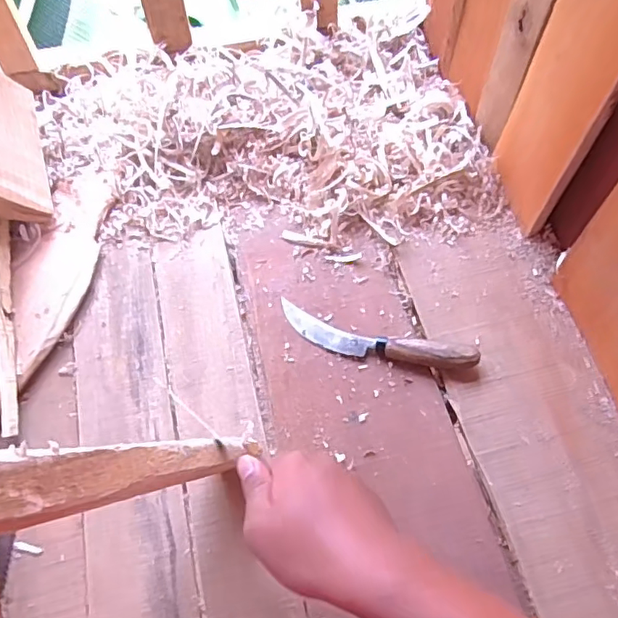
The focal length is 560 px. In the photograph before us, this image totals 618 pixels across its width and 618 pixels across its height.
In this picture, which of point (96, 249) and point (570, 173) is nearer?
point (570, 173)

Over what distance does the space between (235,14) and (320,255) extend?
3.595 feet

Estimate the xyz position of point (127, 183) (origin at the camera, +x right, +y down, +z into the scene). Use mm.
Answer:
(-217, -150, 667)

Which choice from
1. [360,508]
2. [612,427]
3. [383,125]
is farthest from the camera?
[383,125]

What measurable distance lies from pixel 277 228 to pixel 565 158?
0.313 meters

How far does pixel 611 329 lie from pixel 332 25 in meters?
0.526

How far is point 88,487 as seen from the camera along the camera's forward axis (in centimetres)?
26.5

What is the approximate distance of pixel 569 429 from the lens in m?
0.527

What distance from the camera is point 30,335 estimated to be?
22.61 inches

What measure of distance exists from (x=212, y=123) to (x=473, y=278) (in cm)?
35.3

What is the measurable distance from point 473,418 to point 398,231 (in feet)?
0.737

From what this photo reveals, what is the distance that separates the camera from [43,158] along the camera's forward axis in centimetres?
66.6

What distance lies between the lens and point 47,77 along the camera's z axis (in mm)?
746

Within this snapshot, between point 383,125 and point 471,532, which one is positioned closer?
point 471,532

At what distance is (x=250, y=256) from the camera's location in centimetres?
64.0

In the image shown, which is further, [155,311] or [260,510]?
[155,311]

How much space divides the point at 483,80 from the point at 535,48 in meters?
0.112

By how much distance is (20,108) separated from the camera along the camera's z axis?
676 mm

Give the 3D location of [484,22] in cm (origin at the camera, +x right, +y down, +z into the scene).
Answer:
(19.9, -32.5, 63.3)

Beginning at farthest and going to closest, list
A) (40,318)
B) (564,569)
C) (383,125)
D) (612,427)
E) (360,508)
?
(383,125) > (40,318) > (612,427) > (564,569) > (360,508)

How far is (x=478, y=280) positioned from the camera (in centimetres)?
61.0

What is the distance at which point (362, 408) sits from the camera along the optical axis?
55.0 cm

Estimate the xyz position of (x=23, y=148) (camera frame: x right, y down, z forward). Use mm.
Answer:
(-331, -186, 647)
